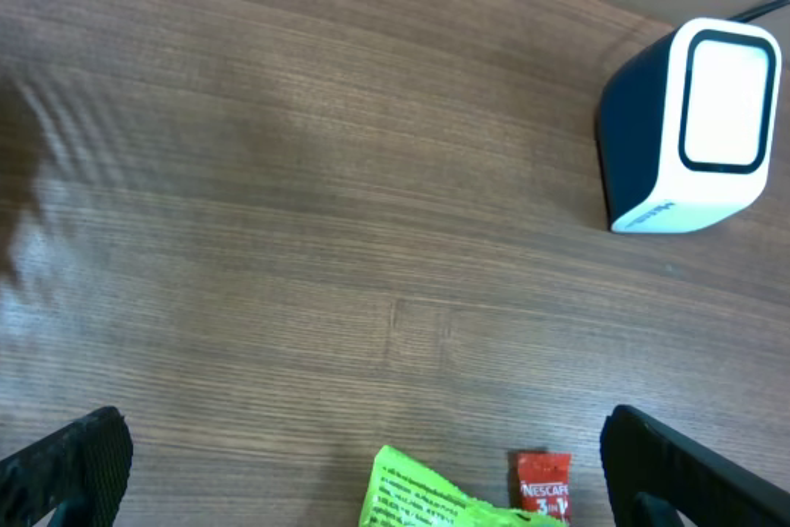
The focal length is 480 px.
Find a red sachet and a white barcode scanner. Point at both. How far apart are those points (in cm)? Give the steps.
Red sachet: at (540, 467), depth ~ 28.9 cm
White barcode scanner: at (686, 110), depth ~ 29.0 cm
Gap in the image plane ~ 23.8 cm
Depth gap = 29.0 - 28.9 = 0.1 cm
Straight-line distance = sqrt(gap in the image plane**2 + depth gap**2) = sqrt(23.8**2 + 0.1**2) = 23.8 cm
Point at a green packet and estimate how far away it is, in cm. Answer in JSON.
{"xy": [414, 498], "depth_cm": 24.6}
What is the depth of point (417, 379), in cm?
28.8
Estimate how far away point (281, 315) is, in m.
0.276
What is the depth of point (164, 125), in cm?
28.3
